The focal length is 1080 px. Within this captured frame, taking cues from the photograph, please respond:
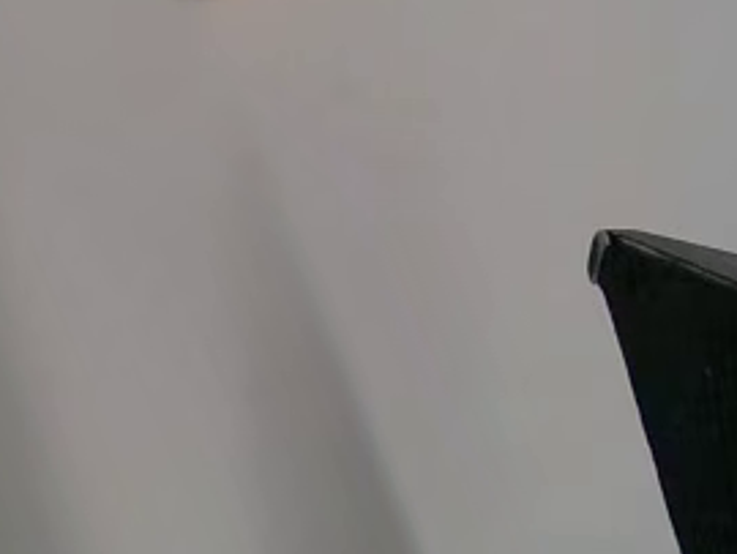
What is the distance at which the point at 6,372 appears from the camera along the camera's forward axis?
6.39 inches

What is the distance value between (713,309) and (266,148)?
11.1 cm

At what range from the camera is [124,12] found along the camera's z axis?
0.193 meters

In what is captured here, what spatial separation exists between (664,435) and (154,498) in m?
0.087

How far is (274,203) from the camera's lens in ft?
0.599

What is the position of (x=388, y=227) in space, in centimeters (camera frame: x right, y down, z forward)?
(0.3, -0.8, 18.3)

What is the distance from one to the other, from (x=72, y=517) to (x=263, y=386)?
35mm

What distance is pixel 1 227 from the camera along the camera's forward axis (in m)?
0.171

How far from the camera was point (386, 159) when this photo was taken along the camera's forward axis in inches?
7.45

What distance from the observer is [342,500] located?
16.5 centimetres

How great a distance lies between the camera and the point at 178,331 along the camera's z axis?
17.1 centimetres

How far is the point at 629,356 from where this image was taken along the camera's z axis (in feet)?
0.343

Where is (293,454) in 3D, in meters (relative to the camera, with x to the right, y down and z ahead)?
(-0.012, 0.027, 0.166)

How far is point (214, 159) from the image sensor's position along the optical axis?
184mm

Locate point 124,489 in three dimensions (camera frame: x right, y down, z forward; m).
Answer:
(-0.036, 0.032, 0.160)
